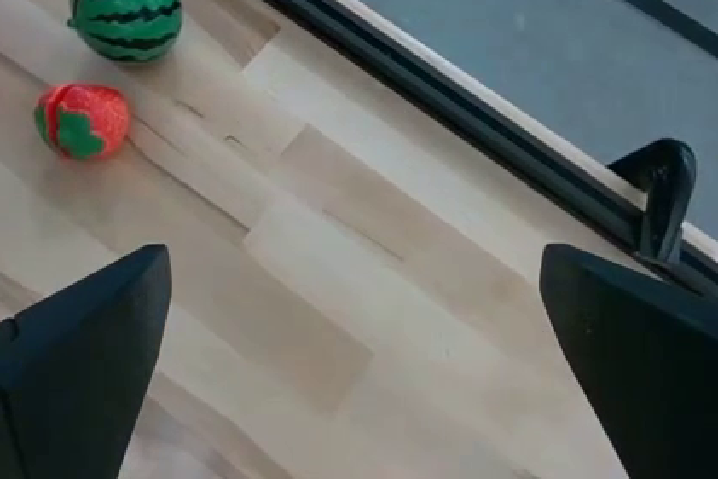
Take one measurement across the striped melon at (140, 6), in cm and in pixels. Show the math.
Real size ≈ 5.8 cm
Edges: (72, 6), (179, 6)
Size in pixels = 179 - 72 = 107 px
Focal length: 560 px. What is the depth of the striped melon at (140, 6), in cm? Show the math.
Distance = focal length × real size / size in pixels = 560 × 5.8 / 107 = 30.4 cm
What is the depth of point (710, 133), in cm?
140.2
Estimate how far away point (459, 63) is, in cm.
138.7
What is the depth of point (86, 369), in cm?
7.2
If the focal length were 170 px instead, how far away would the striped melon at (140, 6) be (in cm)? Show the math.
Distance = focal length × real size / size in pixels = 170 × 5.8 / 107 = 9.2 cm
